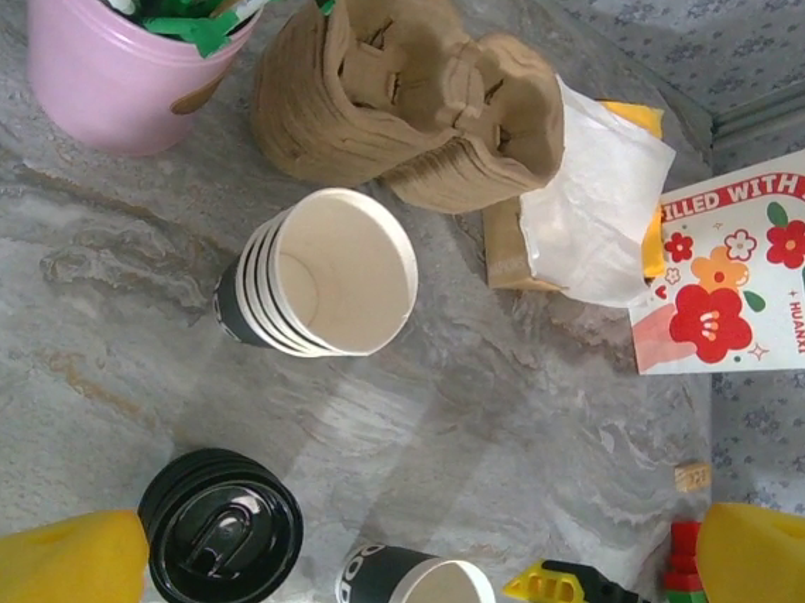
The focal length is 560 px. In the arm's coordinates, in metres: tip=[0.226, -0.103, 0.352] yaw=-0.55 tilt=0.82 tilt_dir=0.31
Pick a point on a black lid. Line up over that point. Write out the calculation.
Black lid: pixel (223, 526)
Going straight down, the gripper lands at: (131, 441)
Error right in the picture ≈ 0.048 m
Error up in the picture ≈ -0.049 m
Picture right, in the arm's axes = (cos(yaw), sin(yaw)) = (cos(-0.55), sin(-0.55)) = (0.853, -0.523)
Picture up, in the arm's axes = (-sin(yaw), cos(yaw)) = (0.523, 0.853)
Move = error right * picture right + error up * picture up = 0.048 * (0.853, -0.523) + (-0.049) * (0.523, 0.853) = (0.015, -0.067) m
Target = tip + move = (0.226, -0.103) + (0.015, -0.067) = (0.241, -0.170) m
Distance to move = sqrt(0.015^2 + (-0.067)^2) = 0.069 m
Lined up before moving (within 0.02 m)? 0.069 >= 0.02, so no
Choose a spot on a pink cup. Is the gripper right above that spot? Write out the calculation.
Pink cup: pixel (123, 88)
Going straight down, the gripper lands at: (131, 441)
Error right in the picture ≈ -0.031 m
Error up in the picture ≈ 0.194 m
Picture right, in the arm's axes = (cos(yaw), sin(yaw)) = (cos(-0.55), sin(-0.55)) = (0.853, -0.523)
Picture up, in the arm's axes = (-sin(yaw), cos(yaw)) = (0.523, 0.853)
Move = error right * picture right + error up * picture up = -0.031 * (0.853, -0.523) + 0.194 * (0.523, 0.853) = (0.075, 0.182) m
Target = tip + move = (0.226, -0.103) + (0.075, 0.182) = (0.301, 0.079) m
Distance to move = sqrt(0.075^2 + 0.182^2) = 0.197 m
Lined up (within 0.02 m)? 0.197 >= 0.02, so no
